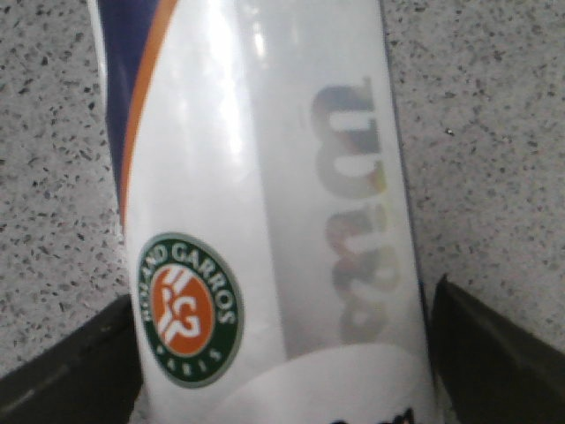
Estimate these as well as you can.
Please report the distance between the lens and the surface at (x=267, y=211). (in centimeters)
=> I'd say 7.7 centimeters.
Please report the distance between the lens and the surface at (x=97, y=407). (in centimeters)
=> I'd say 8.9 centimeters.
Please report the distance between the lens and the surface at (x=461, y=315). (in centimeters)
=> I'd say 9.8 centimeters.
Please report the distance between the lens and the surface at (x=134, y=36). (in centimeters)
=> I'd say 7.9 centimeters.
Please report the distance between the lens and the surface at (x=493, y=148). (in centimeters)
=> I'd say 16.3 centimeters.
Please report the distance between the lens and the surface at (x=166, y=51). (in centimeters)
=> I'd say 7.7 centimeters.
